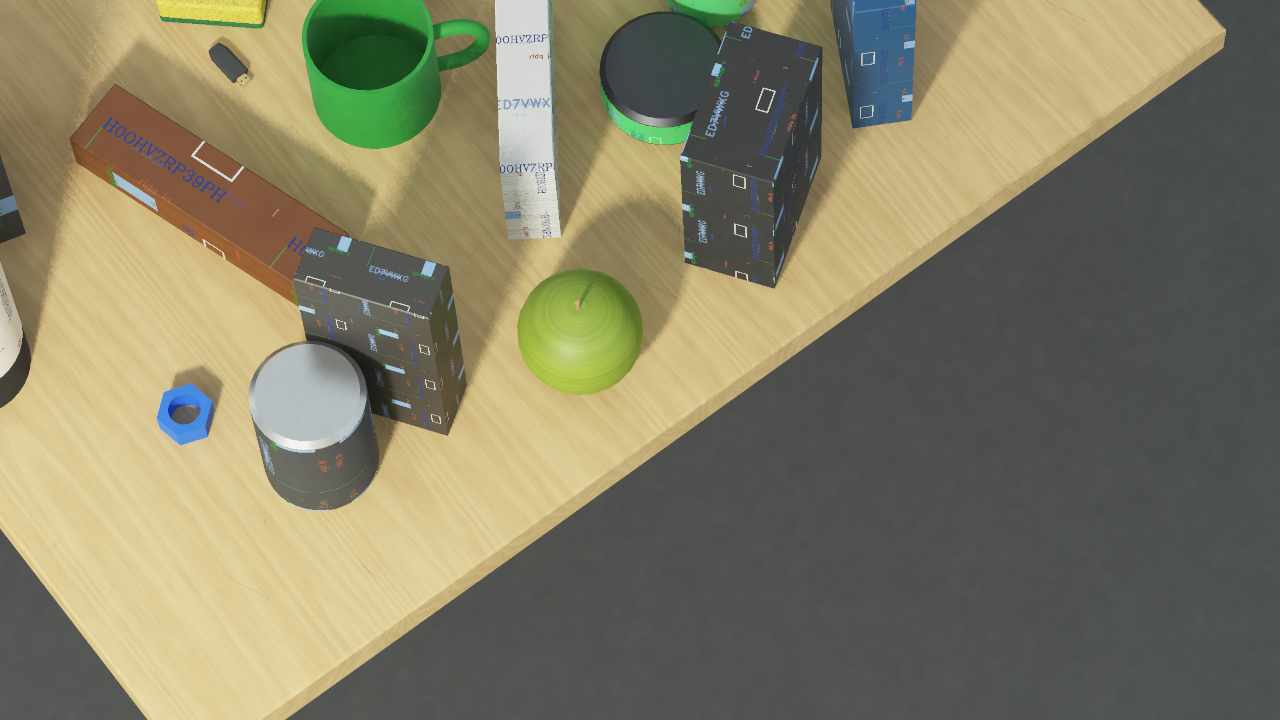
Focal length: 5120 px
In this image, which is closer: the box at (527, 118) or pixel (1070, 618)? The box at (527, 118).
Tell me how far into the scene the can at (657, 75) sits, measured from the camera. 3.35 meters.
Length of the straight line joining the can at (657, 75) and the box at (527, 118)? 0.12 meters.
Pixel (569, 289) is how far from the camera? 3.24 meters.
